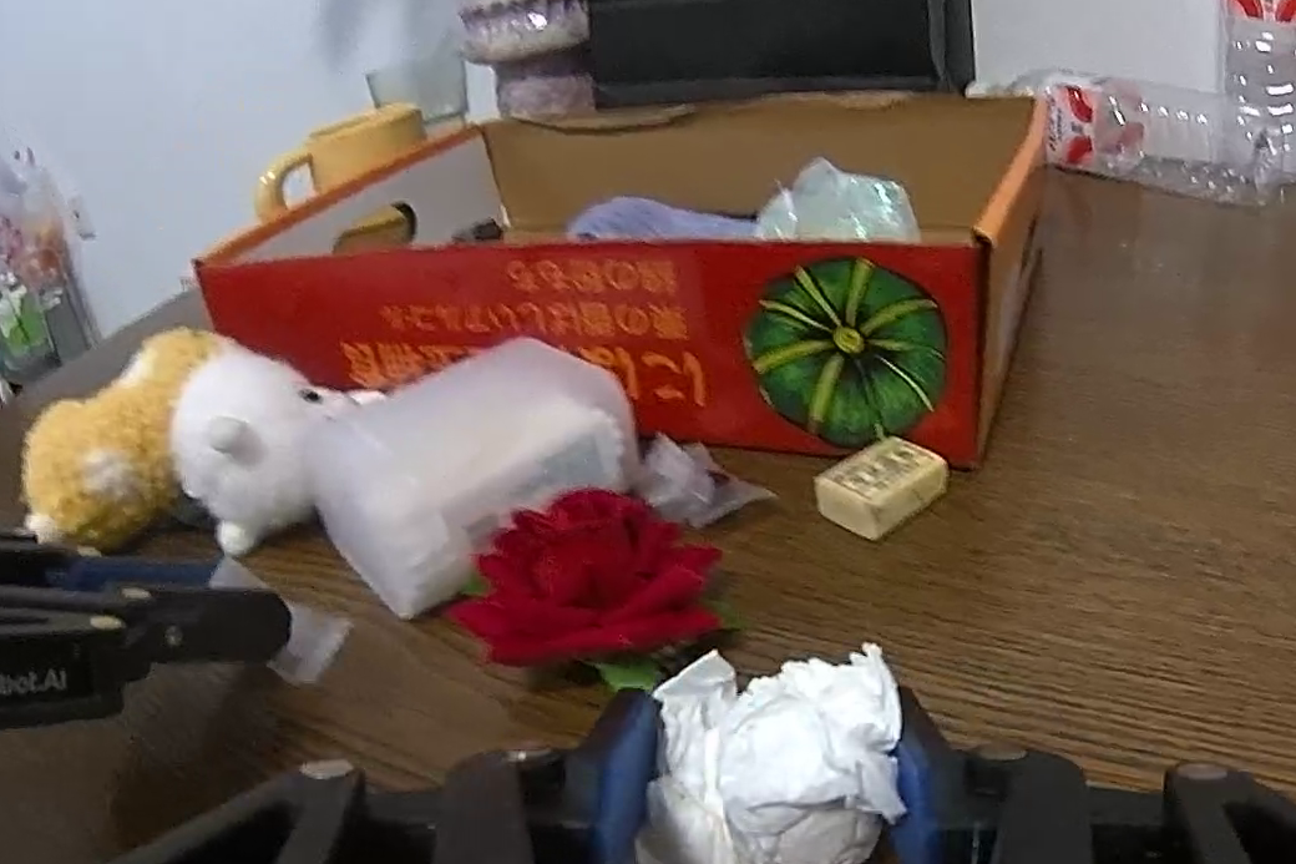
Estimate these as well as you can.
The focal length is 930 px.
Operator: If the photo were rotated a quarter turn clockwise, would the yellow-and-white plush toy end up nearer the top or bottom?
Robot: top
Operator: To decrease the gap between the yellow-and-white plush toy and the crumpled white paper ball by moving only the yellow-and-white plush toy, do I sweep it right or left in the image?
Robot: right
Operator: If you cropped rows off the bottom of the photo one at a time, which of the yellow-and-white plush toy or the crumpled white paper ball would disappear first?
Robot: the crumpled white paper ball
